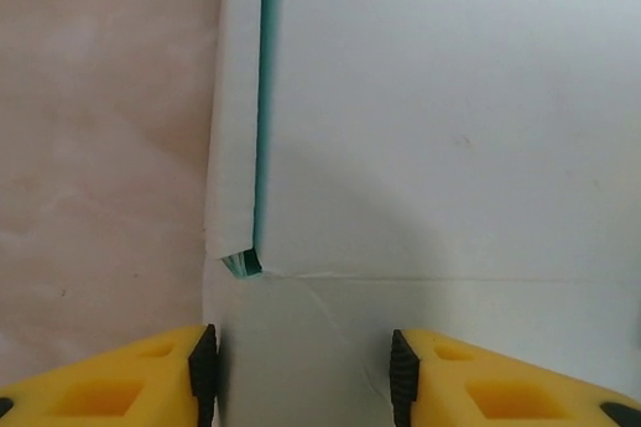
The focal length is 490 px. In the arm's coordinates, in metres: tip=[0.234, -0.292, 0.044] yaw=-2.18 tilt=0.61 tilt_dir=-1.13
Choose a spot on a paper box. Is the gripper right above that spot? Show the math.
Paper box: pixel (459, 124)
Spot straight below the gripper: (301, 349)
Offset right in the image ≈ 0.040 m
Offset up in the image ≈ 0.047 m
Image right, in the arm's axes = (cos(yaw), sin(yaw)) = (cos(-2.18), sin(-2.18)) = (-0.572, -0.820)
Image up, in the arm's axes = (-sin(yaw), cos(yaw)) = (0.820, -0.572)
Move = offset right · image right + offset up · image up = 0.040 · (-0.572, -0.820) + 0.047 · (0.820, -0.572) = (0.016, -0.060) m
Target = tip + move = (0.234, -0.292) + (0.016, -0.060) = (0.250, -0.352) m
Length of the move = √(0.016² + (-0.060)²) = 0.062 m
Lined up (within 0.02 m)? 0.062 ≥ 0.02, so no
